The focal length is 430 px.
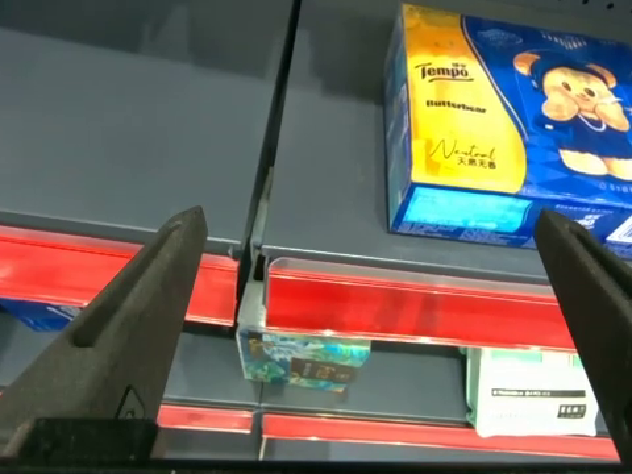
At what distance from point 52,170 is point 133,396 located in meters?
0.196

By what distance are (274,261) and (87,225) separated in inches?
3.73

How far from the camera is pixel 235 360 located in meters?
0.611

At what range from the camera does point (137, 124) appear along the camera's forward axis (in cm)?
25.7

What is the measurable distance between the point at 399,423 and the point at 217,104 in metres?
0.508

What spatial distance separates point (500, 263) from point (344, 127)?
5.07 inches

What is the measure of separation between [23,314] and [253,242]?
539 millimetres

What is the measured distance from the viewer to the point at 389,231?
0.239 m

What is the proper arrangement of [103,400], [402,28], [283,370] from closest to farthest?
[103,400] < [402,28] < [283,370]

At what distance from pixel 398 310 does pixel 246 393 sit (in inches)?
16.45

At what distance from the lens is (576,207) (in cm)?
20.6

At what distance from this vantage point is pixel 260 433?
60.9 cm

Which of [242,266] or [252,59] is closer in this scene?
[242,266]

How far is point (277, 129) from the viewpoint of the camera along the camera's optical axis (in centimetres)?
28.0

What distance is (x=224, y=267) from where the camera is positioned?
223mm

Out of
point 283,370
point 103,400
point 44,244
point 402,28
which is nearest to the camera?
point 103,400

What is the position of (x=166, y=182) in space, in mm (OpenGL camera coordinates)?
(-82, 30, -238)

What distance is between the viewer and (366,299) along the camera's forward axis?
0.231 meters

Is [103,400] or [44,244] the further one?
[44,244]

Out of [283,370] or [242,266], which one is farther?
[283,370]

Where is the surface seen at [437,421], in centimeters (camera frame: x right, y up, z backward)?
(17.1, -26.1, -59.6)

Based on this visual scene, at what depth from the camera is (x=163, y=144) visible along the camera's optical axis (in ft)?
0.824

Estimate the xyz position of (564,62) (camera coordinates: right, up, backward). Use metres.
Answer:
(0.153, 0.108, -0.256)
